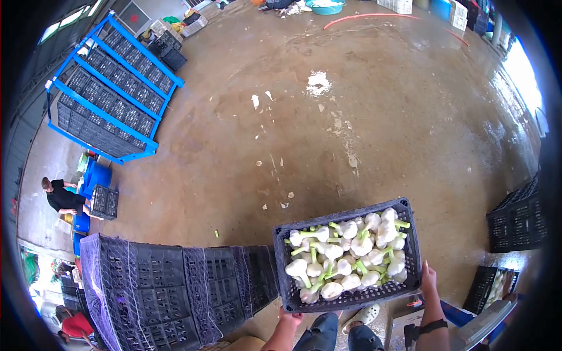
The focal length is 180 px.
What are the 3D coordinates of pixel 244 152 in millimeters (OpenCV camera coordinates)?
(-246, -182, 1290)

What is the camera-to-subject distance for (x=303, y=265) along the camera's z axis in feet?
1.696

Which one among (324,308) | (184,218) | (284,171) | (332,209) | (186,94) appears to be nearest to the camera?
(324,308)

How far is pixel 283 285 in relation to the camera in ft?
1.608

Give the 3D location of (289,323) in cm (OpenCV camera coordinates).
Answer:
(3.4, 45.2, 41.8)

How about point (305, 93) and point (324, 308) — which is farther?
point (305, 93)

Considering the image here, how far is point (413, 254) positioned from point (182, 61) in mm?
3833

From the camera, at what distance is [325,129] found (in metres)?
1.159

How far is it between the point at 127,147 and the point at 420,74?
319.6 centimetres

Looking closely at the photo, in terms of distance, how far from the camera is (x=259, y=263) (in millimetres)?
751

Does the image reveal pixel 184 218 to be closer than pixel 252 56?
Yes

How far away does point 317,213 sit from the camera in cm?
98.8

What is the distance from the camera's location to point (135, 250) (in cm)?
25.2

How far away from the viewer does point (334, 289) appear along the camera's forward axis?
1.478 ft

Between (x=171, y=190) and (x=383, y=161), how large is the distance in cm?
170.5

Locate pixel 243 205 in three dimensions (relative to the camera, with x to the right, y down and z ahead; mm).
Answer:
(-224, 180, 1159)

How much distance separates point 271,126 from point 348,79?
792mm

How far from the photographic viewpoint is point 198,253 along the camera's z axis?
43.1cm

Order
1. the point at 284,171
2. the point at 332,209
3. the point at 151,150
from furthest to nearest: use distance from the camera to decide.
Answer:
the point at 151,150, the point at 284,171, the point at 332,209

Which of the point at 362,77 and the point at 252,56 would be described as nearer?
the point at 362,77

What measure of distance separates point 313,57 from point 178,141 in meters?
1.646

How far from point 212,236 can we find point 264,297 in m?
0.643

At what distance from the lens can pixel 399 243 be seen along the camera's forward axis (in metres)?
0.463
